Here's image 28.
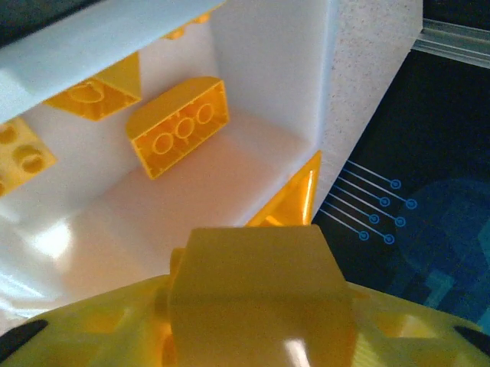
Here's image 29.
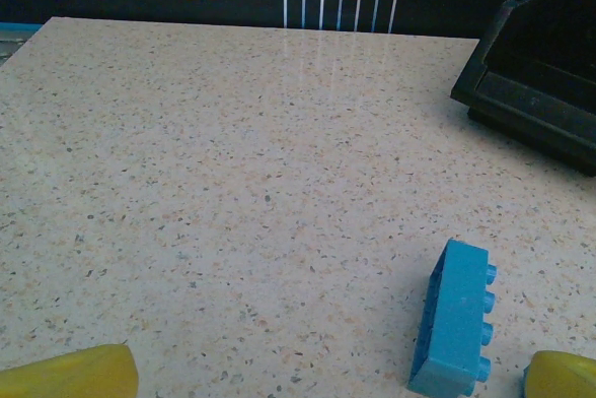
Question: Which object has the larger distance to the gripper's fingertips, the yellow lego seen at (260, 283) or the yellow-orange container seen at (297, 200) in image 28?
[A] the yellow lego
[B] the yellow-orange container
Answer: [B]

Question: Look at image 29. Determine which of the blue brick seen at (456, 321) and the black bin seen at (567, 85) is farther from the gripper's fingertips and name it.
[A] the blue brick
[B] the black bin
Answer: [B]

